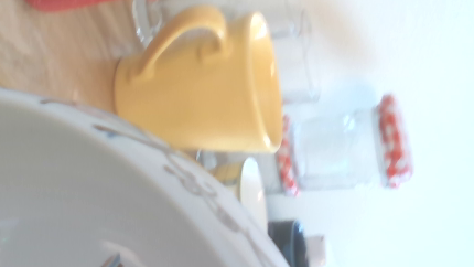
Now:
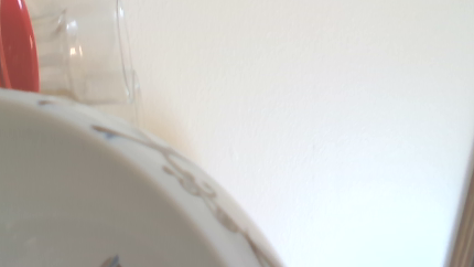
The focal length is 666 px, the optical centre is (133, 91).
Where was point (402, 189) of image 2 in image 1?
out of view
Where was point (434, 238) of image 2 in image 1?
out of view
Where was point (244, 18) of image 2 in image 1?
out of view
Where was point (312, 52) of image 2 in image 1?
out of view
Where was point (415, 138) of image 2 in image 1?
out of view
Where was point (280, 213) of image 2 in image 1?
[463, 80]
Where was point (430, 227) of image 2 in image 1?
out of view
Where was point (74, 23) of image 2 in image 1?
out of view
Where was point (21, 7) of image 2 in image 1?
out of view
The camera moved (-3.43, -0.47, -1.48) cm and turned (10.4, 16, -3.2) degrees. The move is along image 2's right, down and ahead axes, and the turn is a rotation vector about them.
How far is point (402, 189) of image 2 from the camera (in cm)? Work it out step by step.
In image 1: out of view, so can't triangulate
Estimated depth ≈ 71.0 cm
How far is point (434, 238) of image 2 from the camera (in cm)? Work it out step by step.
In image 1: out of view, so can't triangulate
Estimated depth ≈ 74.8 cm
